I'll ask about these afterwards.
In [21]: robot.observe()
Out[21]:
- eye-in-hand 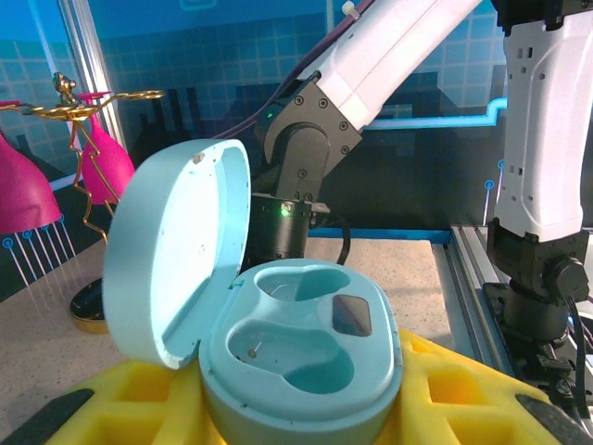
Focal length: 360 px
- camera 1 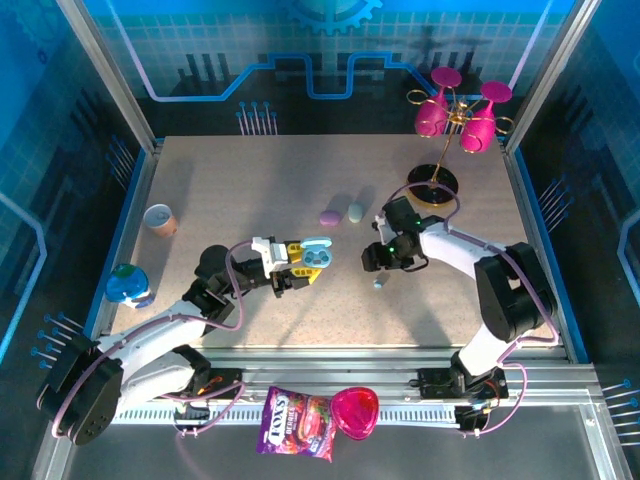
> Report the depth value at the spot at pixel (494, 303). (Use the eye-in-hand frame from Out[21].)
About 48.0 cm
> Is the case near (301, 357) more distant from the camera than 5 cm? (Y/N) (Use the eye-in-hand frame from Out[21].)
Y
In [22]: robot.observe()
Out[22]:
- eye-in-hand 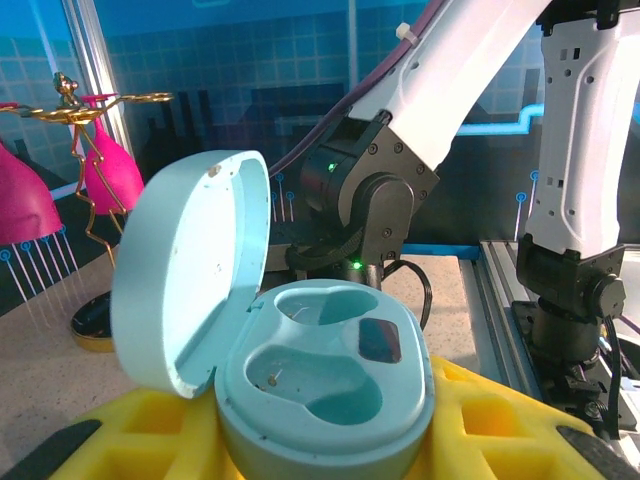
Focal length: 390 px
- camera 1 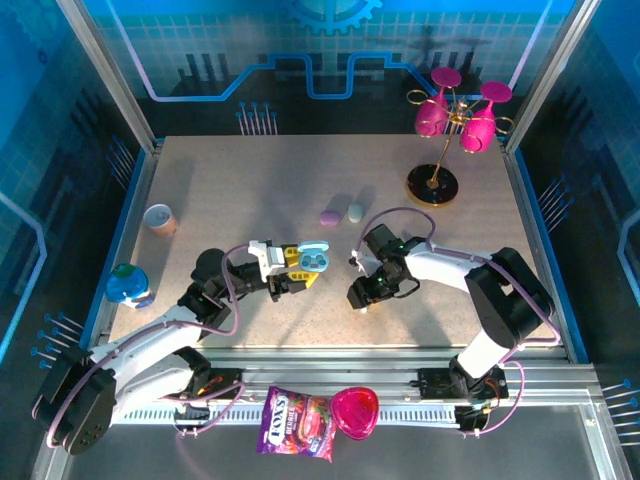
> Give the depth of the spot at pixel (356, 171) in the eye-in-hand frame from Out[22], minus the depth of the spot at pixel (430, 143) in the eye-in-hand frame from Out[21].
-44.4 cm
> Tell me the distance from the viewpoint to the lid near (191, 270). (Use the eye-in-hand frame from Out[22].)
About 7.5 cm
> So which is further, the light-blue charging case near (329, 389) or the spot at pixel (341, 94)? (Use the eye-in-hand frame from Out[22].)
The spot at pixel (341, 94)
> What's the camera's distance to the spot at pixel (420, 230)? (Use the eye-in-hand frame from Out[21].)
About 73.5 cm
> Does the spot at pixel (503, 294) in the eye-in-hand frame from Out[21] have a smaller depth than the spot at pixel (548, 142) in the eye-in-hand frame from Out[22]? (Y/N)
N
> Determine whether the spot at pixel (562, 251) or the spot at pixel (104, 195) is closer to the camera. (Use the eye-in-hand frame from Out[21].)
The spot at pixel (562, 251)
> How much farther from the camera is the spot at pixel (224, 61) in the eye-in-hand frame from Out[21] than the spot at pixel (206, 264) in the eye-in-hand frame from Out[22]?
61.5 cm
